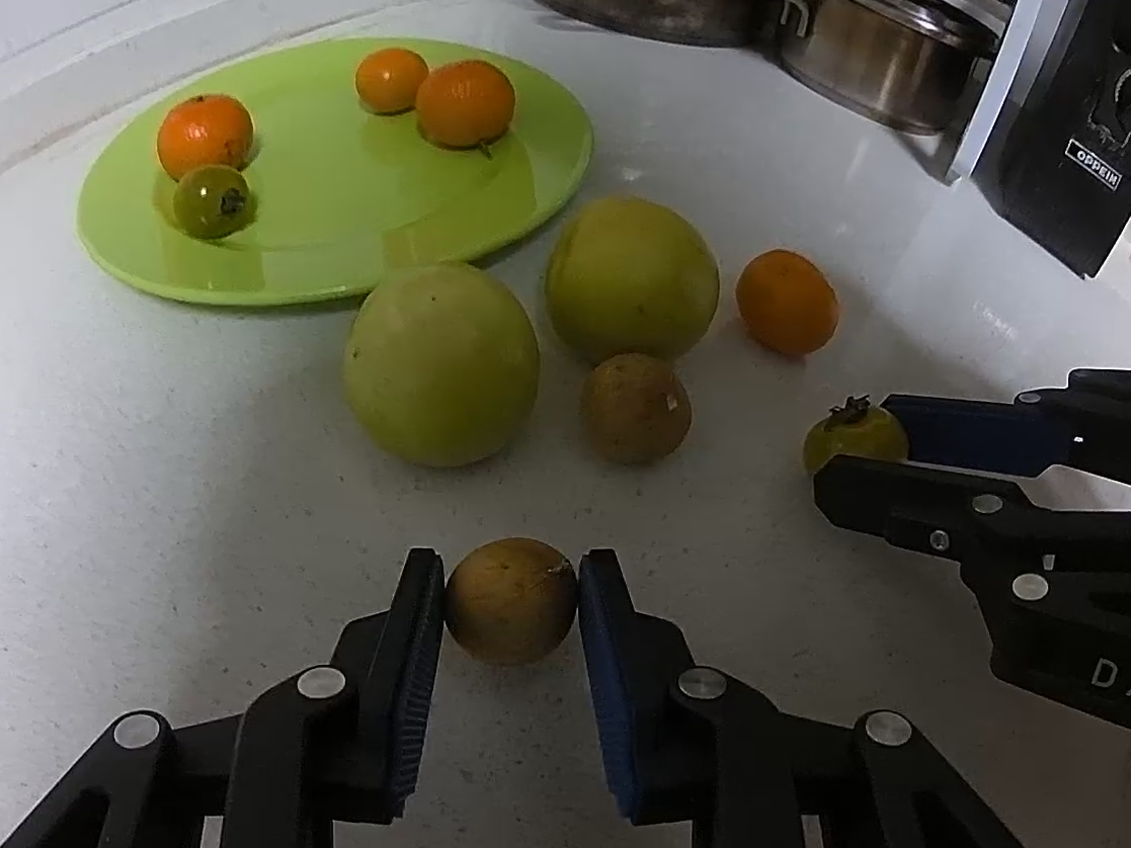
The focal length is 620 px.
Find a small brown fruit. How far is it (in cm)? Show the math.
Location: (511, 599)
Endpoints: (511, 537), (511, 666)
Apparent size = 666 - 537 = 129 px
Physical size ≈ 2.5 cm
Depth = focal length × physical size / apparent size = 620 × 2.5 / 129 = 12.0 cm
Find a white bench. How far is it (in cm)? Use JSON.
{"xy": [11, 532], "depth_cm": 13.6}
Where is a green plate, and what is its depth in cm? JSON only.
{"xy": [336, 207], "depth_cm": 22.2}
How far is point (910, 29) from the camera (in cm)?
28.4
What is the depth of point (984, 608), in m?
0.09
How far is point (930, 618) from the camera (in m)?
0.14
